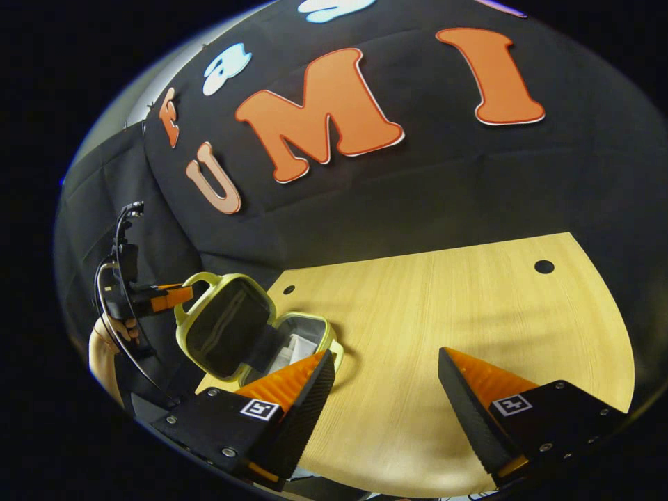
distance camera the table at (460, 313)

400 millimetres

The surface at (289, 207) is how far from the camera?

658 millimetres

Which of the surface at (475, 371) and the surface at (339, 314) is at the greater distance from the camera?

the surface at (339, 314)

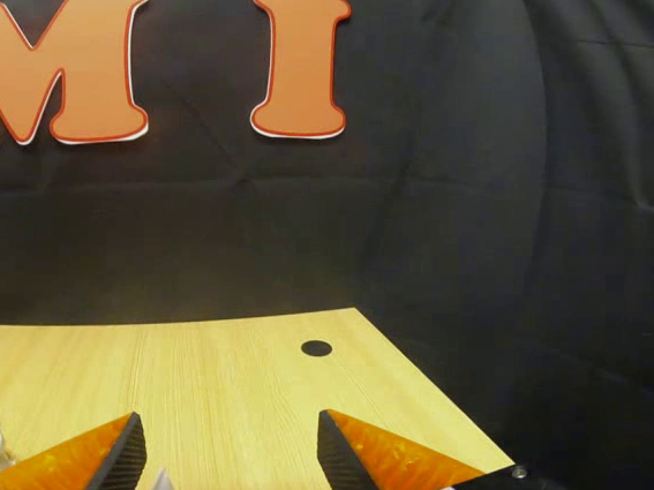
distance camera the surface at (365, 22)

530 millimetres

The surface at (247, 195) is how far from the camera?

571 millimetres

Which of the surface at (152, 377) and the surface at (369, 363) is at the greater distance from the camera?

the surface at (369, 363)

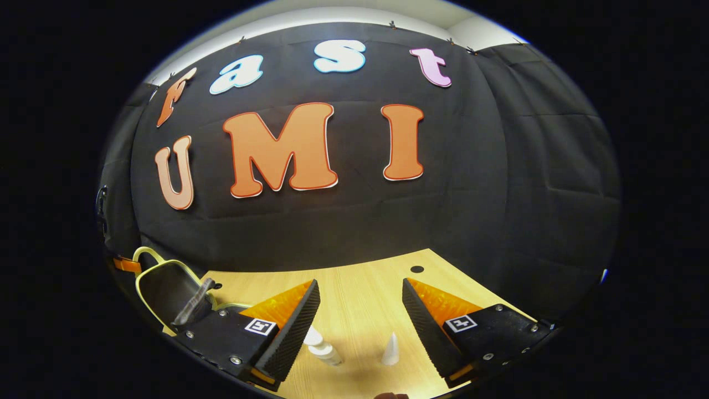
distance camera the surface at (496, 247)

615 millimetres

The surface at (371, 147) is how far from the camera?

532 millimetres

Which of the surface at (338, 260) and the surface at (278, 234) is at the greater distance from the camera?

the surface at (338, 260)

